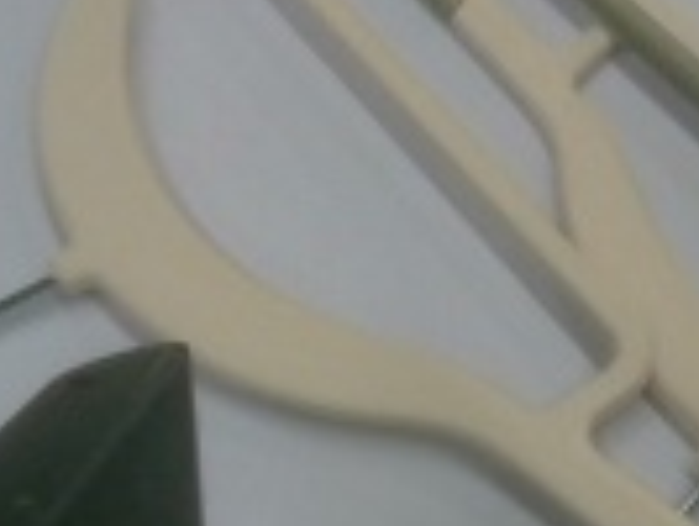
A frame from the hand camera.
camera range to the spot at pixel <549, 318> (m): 0.203
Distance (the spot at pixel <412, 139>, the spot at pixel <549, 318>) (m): 0.047
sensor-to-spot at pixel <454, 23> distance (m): 0.240
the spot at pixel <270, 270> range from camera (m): 0.212
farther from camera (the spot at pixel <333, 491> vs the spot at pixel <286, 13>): spot at pixel <286, 13>
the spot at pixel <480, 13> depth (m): 0.240
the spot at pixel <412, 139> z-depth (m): 0.226
